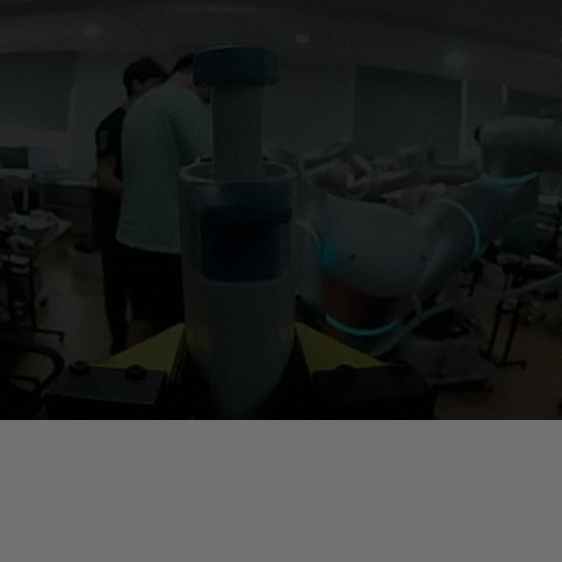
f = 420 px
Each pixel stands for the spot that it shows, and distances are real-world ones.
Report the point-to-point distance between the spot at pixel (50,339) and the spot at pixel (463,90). About 5.7 m.
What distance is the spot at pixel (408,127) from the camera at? About 5.4 m.
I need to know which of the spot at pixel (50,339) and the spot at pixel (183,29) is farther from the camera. The spot at pixel (183,29).
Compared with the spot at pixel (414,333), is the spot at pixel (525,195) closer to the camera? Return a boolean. True
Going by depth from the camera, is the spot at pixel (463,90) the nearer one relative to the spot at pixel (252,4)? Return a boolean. False
